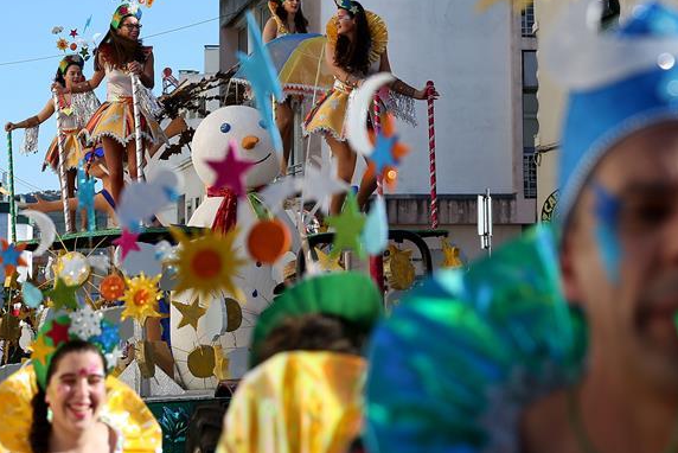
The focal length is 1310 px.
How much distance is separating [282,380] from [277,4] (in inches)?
461

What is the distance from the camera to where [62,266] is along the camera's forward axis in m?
8.80

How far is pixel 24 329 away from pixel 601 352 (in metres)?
10.8

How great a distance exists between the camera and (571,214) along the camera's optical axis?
164 cm

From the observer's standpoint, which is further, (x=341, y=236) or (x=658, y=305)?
(x=341, y=236)

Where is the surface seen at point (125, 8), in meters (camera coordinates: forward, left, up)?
(13.51, 2.19, 2.23)

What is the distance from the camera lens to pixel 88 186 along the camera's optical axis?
12.1 metres

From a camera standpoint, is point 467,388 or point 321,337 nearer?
point 467,388

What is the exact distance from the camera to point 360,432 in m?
1.89

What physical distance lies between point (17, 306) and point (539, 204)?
35.3 feet

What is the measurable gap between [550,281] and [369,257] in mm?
2315

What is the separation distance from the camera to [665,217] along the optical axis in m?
1.53

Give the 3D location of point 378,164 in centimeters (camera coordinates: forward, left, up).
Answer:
(458, -14, 22)

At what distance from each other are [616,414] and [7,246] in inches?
263

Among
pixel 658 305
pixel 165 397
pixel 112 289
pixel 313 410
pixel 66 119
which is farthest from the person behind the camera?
pixel 66 119

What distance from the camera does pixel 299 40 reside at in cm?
1341

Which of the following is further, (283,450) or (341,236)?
(341,236)

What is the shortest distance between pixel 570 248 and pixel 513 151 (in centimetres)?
2556

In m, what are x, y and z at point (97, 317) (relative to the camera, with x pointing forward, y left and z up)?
(5.07, 0.92, -0.35)

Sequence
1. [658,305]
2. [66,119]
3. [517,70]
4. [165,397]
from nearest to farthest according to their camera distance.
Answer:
[658,305] → [165,397] → [66,119] → [517,70]

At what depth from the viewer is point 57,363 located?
468cm

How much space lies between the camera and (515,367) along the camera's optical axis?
5.59 ft

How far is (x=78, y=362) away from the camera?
15.2 ft
